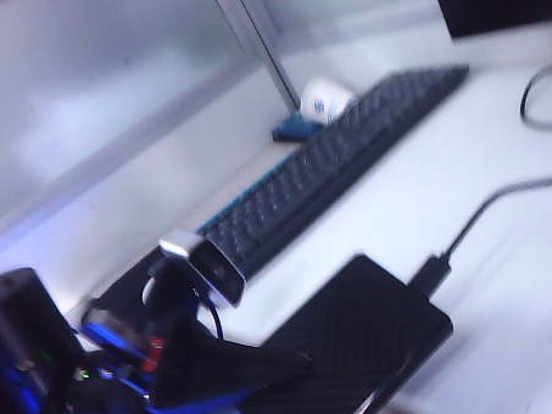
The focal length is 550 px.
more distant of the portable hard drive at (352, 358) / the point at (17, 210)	point at (17, 210)
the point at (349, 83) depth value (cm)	89
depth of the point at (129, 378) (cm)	31
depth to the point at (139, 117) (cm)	89
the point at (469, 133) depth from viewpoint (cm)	57
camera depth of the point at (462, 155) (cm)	54
